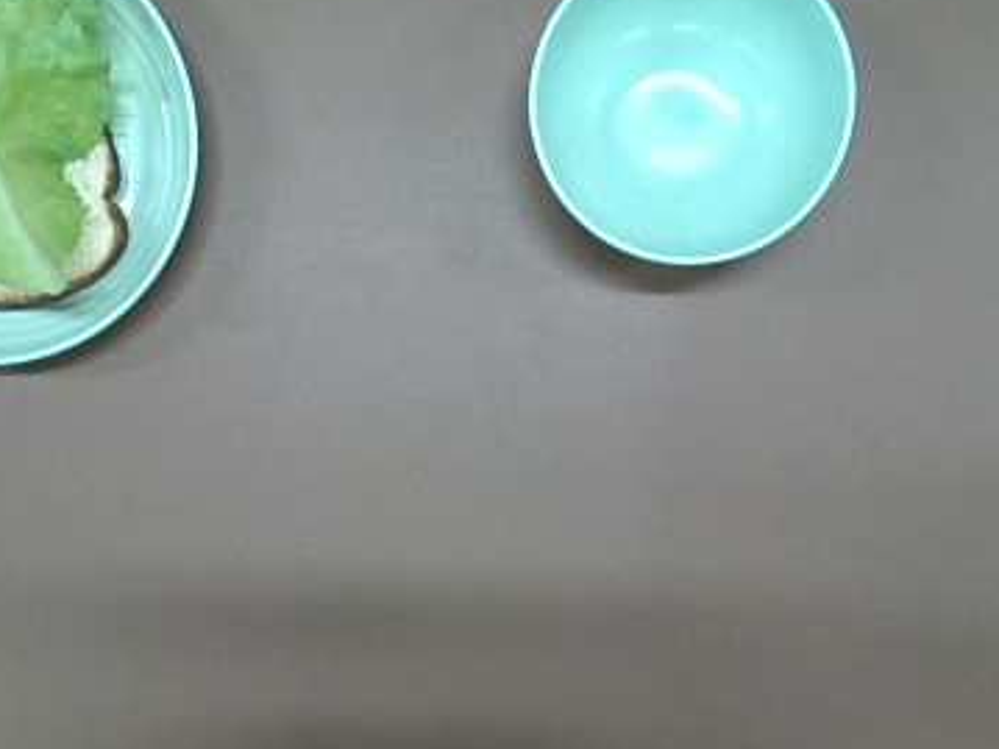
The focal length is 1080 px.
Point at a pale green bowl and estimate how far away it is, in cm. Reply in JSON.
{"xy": [691, 90], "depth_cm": 48.3}
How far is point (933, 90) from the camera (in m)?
0.492
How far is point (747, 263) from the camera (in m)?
0.502
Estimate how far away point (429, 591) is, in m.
0.520
